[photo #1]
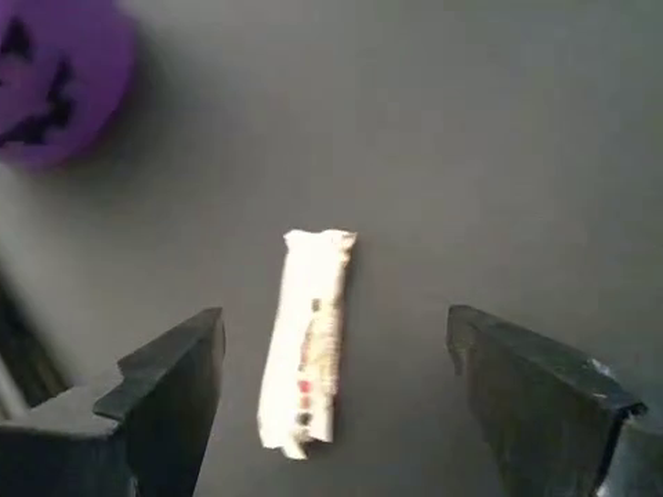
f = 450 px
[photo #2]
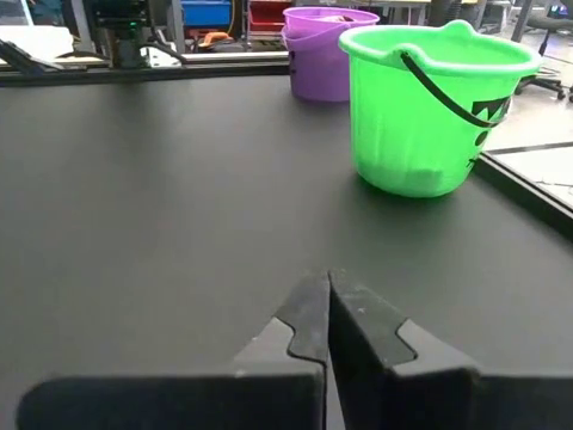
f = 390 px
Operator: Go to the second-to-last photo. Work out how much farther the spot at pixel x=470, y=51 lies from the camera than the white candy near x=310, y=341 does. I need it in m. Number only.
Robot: 0.028
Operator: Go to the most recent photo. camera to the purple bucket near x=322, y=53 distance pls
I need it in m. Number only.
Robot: 0.554
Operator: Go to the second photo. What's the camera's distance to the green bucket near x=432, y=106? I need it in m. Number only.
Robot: 0.297
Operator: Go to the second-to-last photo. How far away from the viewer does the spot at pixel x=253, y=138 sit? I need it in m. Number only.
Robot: 0.193
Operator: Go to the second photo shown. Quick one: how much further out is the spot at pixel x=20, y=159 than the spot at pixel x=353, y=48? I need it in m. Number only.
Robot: 0.101
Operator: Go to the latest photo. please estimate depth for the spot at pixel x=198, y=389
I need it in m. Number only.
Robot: 0.035
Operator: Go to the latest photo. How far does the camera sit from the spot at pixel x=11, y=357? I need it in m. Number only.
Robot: 0.221
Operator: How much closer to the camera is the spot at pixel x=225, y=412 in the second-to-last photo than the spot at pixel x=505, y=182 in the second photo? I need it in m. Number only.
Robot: 0.225
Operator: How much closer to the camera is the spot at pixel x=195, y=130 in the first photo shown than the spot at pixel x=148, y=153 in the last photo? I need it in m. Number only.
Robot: 0.235
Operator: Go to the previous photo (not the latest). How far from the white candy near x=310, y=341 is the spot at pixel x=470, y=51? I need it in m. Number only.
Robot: 0.125
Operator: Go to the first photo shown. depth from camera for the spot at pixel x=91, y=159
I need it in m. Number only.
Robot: 0.216
